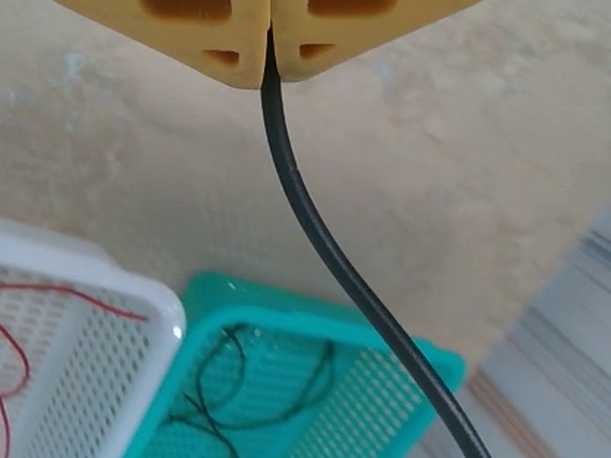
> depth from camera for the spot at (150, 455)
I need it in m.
0.550
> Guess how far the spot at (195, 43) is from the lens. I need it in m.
0.078
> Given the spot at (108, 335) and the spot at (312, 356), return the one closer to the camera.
spot at (108, 335)
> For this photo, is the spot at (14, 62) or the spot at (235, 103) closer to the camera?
spot at (14, 62)
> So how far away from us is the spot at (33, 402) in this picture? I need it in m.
0.458
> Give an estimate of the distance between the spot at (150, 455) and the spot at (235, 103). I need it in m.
0.357
